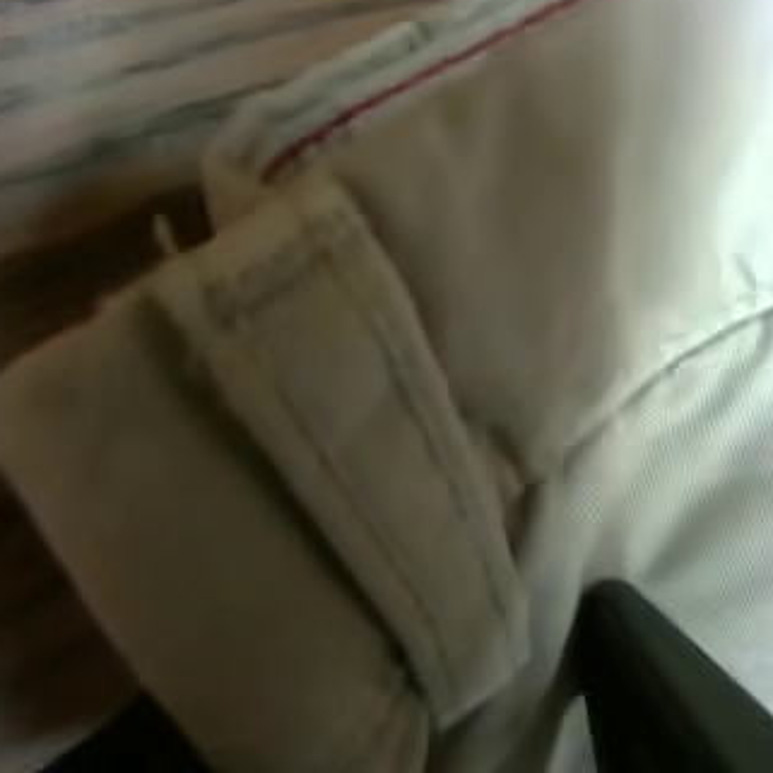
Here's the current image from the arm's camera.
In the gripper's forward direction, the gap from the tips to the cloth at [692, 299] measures 23 millimeters.
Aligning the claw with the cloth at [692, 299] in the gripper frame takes 33 millimeters to the right and 33 millimeters up.
